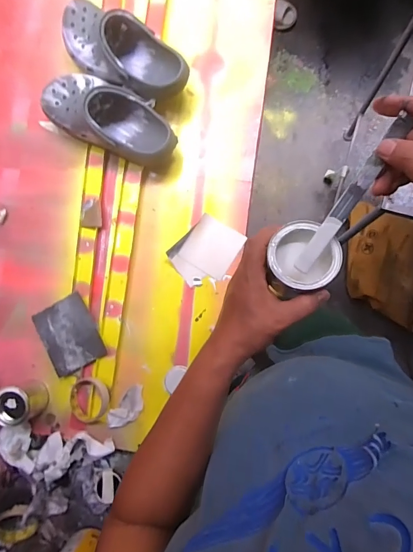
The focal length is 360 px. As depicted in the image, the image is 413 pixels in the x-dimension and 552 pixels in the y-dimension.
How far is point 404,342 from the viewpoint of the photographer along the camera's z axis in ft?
4.473

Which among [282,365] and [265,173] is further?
[265,173]

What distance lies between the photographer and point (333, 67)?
164.2cm

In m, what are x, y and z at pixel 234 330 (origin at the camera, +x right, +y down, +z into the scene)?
(0.030, 0.059, 0.392)

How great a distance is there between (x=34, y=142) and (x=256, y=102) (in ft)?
1.582

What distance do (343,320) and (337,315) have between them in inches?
1.09

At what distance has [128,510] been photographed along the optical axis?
39.0cm

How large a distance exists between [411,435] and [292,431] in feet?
0.330

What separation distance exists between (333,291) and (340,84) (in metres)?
0.929

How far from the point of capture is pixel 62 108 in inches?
27.96

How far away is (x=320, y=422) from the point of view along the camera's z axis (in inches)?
13.38

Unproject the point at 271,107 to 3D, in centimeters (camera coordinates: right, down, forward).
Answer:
(28.7, -73.7, 159.4)

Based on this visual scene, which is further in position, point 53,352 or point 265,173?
point 265,173

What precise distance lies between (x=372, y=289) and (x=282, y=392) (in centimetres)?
99.8

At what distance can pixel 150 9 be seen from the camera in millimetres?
763

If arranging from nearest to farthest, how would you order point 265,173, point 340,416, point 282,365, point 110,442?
point 340,416 < point 282,365 < point 110,442 < point 265,173

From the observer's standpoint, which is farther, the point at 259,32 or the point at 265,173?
the point at 265,173

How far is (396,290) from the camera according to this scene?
1335mm

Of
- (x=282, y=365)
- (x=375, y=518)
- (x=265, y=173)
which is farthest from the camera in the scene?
(x=265, y=173)

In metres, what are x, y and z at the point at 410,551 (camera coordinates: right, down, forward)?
(0.118, 0.158, 0.209)

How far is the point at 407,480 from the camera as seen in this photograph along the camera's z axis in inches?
9.64

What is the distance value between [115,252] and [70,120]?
0.894 ft

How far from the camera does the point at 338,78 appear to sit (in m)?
1.610
